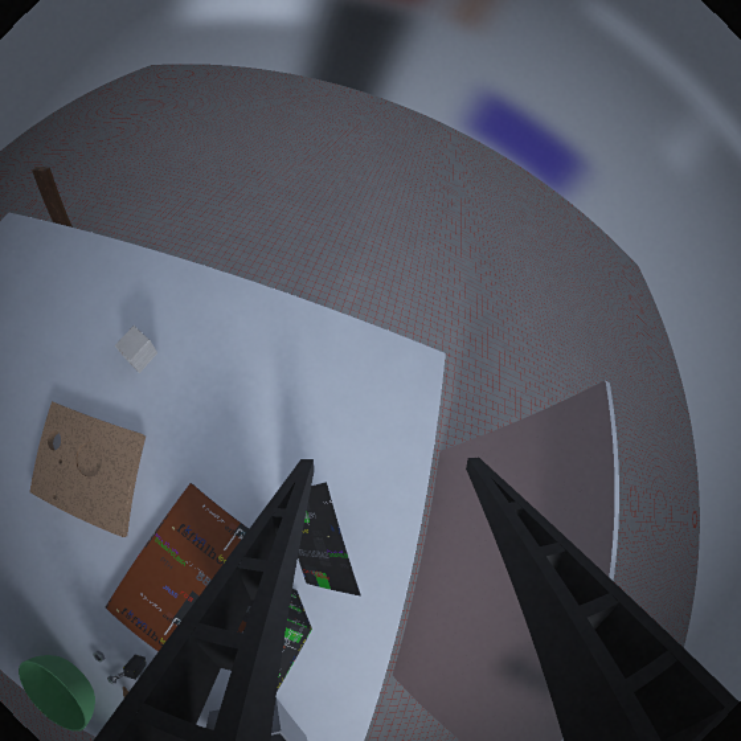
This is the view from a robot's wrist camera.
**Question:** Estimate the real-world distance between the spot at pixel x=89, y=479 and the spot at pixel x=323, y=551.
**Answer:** 0.34 m

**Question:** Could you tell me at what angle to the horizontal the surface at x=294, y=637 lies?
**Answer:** 0 degrees

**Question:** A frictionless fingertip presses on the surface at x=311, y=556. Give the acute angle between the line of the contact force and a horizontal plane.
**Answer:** 22 degrees

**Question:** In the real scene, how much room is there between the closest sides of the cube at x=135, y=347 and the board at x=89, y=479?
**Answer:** 0.09 m

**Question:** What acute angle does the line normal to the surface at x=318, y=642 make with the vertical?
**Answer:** 0 degrees

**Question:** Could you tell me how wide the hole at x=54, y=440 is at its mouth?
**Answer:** 0.03 m

